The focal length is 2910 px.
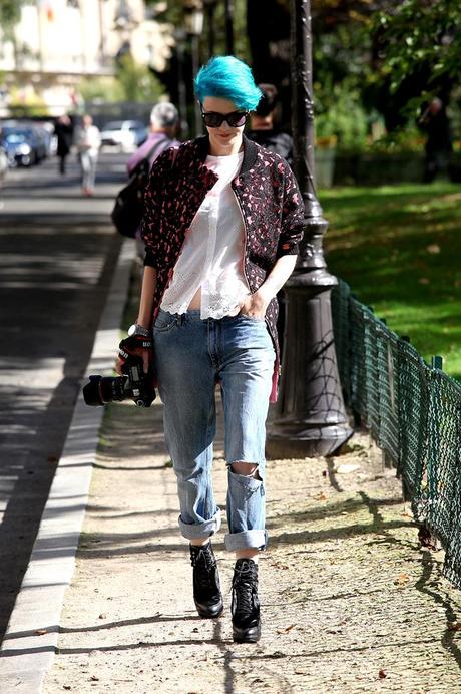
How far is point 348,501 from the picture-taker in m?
14.0

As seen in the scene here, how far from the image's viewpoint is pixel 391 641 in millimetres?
9906

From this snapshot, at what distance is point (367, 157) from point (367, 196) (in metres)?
13.7

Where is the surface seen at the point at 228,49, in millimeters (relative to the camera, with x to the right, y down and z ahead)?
(-21, -4107, 40156)

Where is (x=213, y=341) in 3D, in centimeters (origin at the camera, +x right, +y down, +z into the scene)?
(-6, -2, 996)

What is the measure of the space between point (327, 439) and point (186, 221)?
6112mm

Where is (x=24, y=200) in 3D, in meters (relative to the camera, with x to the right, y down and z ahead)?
(-5.39, -3.84, 76.00)

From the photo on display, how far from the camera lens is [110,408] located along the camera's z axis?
20.3 meters

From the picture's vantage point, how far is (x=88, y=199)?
2955 inches

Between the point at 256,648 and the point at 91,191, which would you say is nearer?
the point at 256,648

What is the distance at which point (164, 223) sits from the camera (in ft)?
33.5

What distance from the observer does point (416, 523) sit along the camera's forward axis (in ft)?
41.4

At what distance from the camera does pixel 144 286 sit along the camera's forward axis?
34.2 feet

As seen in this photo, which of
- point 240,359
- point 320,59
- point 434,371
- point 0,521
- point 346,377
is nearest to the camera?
point 240,359

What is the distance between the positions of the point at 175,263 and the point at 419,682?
1.85 m

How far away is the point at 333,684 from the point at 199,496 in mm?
1433

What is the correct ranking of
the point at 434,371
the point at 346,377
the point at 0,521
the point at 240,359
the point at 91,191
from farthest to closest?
the point at 91,191, the point at 346,377, the point at 0,521, the point at 434,371, the point at 240,359

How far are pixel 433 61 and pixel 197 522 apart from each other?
15255 millimetres

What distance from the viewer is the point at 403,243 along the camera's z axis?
36.5m

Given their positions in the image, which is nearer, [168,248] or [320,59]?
[168,248]

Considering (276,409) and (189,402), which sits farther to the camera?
(276,409)

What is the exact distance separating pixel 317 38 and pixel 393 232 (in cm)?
2749

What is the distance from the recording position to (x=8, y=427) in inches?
782
